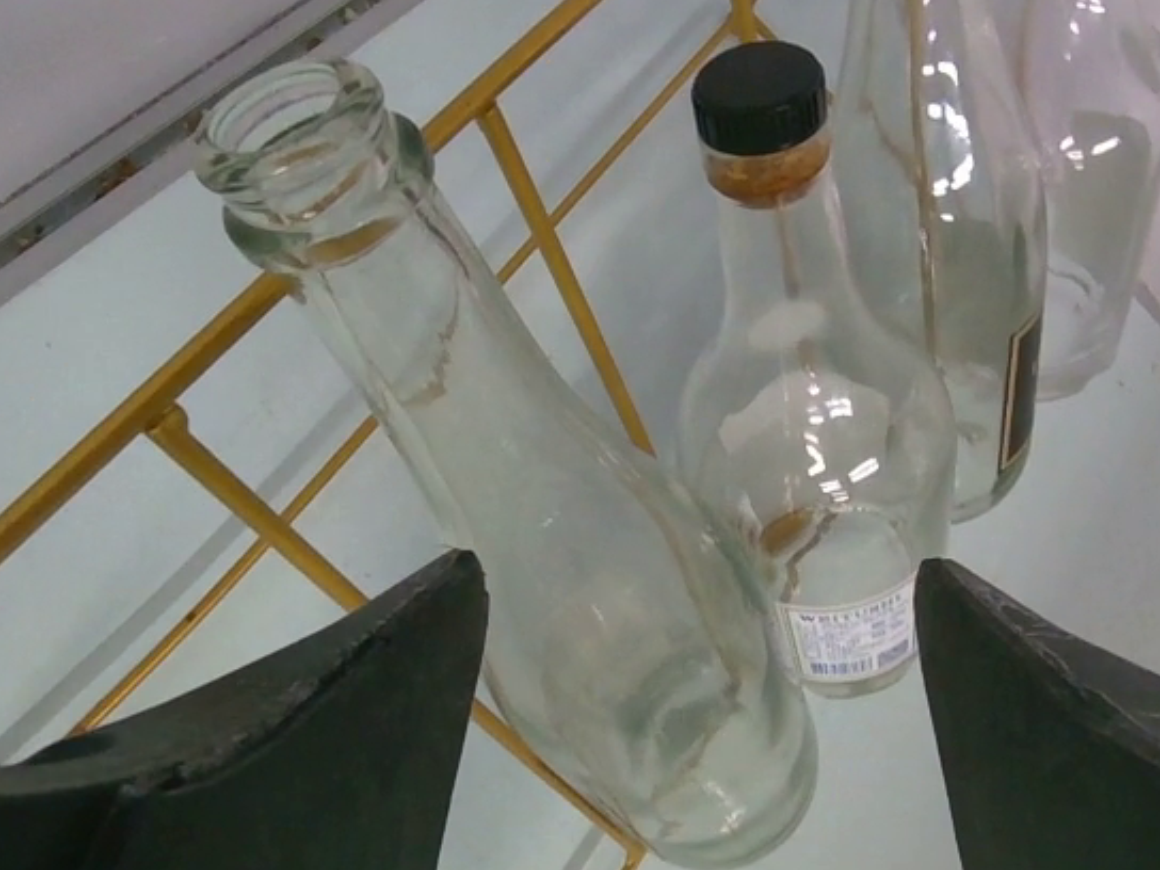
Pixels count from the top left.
Camera distance of the bottle near [815, 453] (mm)? Number only.
273
Camera distance of the dark metal cap (mm)? Number only.
184
Width across the dark metal cap, please. I need it in mm. Number only.
27
How far from the dark metal cap near [758, 84] is the bottle near [815, 453] (mm)? Number only.
116
